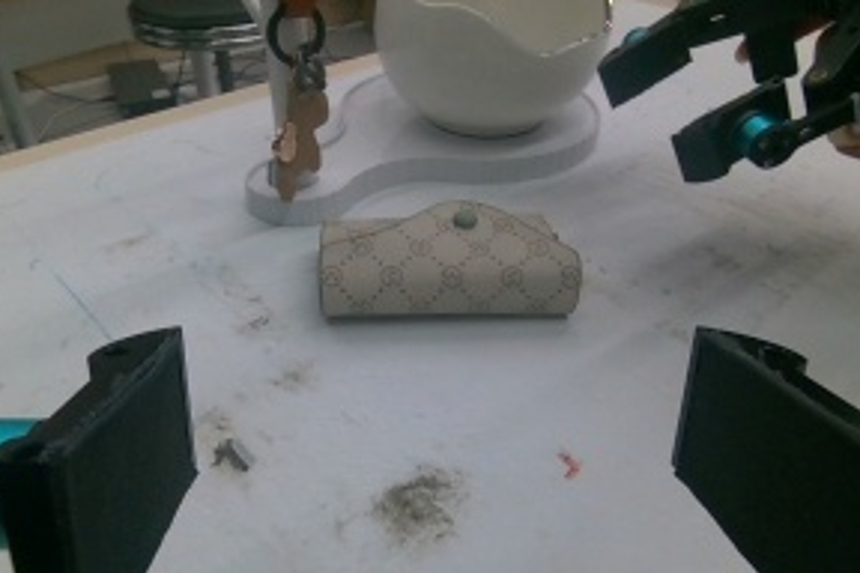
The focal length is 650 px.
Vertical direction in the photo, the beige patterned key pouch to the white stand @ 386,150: up.
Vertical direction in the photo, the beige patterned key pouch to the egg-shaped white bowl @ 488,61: up.
